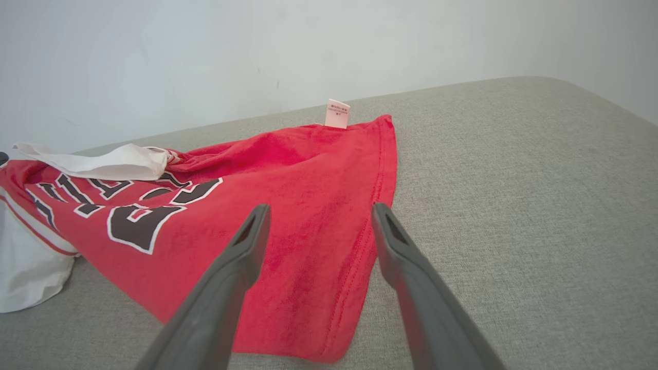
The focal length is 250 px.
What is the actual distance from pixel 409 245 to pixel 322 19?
0.544 meters

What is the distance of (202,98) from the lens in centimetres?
60.0

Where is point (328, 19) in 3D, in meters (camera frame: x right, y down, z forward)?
(0.000, -0.328, 0.499)

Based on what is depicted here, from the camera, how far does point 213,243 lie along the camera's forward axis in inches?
6.49

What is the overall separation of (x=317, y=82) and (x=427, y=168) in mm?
418

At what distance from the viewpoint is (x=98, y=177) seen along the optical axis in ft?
0.743

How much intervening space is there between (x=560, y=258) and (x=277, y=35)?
1.856ft

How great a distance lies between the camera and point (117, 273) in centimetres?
17.0

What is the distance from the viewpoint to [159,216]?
0.172 m

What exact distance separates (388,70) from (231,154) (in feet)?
1.417

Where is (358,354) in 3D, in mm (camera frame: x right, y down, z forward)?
(18, 100, 146)

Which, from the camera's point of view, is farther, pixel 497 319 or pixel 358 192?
pixel 358 192

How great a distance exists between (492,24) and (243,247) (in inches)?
25.74

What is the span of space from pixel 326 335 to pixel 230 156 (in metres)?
0.203

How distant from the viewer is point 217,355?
0.061 metres

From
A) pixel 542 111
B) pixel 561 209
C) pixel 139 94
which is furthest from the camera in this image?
pixel 139 94

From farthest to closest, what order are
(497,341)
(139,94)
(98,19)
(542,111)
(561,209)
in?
(139,94), (98,19), (542,111), (561,209), (497,341)

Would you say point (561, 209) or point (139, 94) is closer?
point (561, 209)

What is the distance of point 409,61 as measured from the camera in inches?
21.58

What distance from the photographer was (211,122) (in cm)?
63.8

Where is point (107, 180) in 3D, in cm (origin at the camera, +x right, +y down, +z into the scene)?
(-20.7, -0.2, 23.0)

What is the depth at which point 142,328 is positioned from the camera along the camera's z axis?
176 millimetres

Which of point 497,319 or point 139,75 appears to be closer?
point 497,319
